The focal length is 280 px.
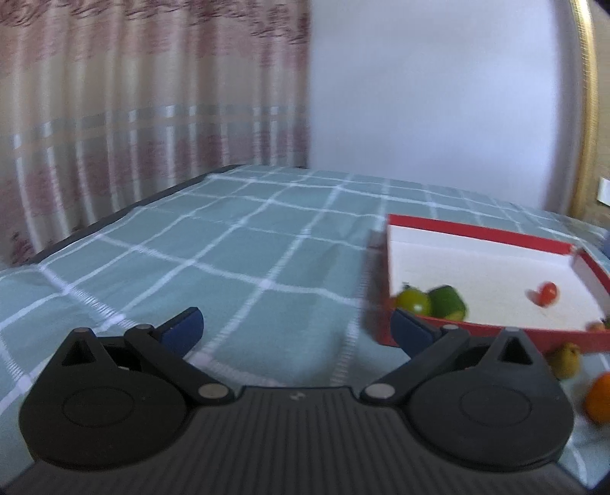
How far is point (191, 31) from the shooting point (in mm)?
734

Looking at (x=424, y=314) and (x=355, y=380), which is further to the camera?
(x=424, y=314)

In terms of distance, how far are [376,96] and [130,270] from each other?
3.768 feet

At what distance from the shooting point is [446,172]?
1020 mm

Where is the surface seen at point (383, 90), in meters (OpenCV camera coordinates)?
(0.362, -0.634, 1.035)

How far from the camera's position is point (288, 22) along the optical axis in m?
1.017

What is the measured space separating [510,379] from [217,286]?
0.236 meters

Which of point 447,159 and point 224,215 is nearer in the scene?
point 224,215

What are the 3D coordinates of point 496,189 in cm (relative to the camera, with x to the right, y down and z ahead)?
(79.5, -20.7, 91.7)

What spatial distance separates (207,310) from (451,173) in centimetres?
110.6

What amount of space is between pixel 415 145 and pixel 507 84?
1.614 feet

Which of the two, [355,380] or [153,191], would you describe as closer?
[355,380]

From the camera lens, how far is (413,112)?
1.004 metres

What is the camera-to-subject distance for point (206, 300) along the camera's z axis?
0.757 feet

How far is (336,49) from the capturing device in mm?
1064

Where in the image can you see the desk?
(228, 248)

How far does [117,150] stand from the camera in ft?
2.227

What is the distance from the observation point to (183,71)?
762 millimetres
